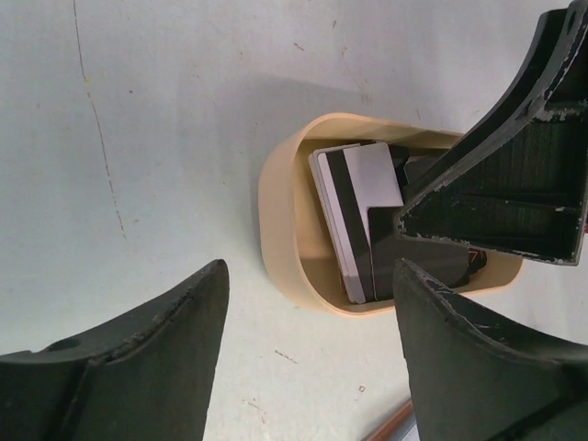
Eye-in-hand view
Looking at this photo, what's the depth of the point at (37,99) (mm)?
Its depth is about 172 mm.

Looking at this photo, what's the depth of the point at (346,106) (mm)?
Its depth is about 257 mm.

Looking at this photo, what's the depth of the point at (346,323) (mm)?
Its depth is about 236 mm.

